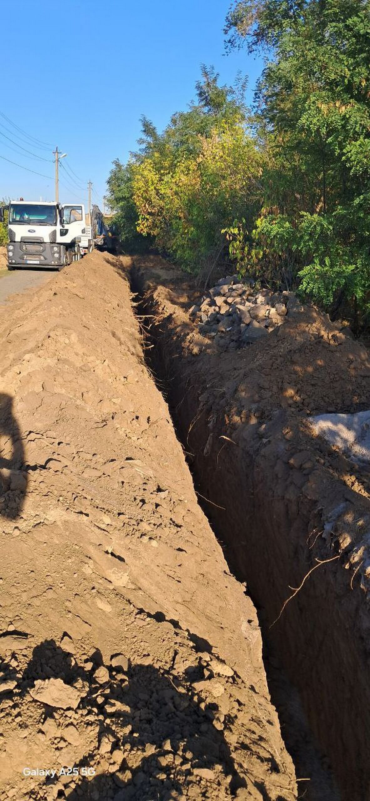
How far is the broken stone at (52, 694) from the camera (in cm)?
273.6
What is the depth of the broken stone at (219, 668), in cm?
377.5
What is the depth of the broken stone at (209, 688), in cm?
349.0
